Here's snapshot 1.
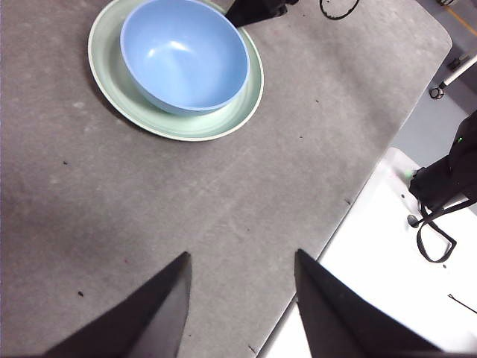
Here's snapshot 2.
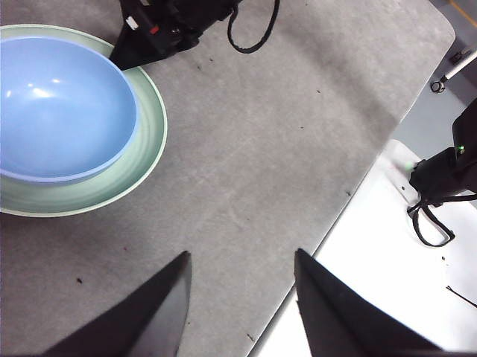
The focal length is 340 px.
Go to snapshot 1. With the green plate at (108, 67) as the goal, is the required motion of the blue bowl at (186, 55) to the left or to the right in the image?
left

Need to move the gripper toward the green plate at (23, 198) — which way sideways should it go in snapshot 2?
left

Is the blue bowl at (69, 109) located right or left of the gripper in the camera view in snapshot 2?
left

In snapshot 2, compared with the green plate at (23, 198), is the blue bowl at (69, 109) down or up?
up

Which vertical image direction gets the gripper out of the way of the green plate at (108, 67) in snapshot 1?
down

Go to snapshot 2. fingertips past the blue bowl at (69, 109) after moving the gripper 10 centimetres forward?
No.

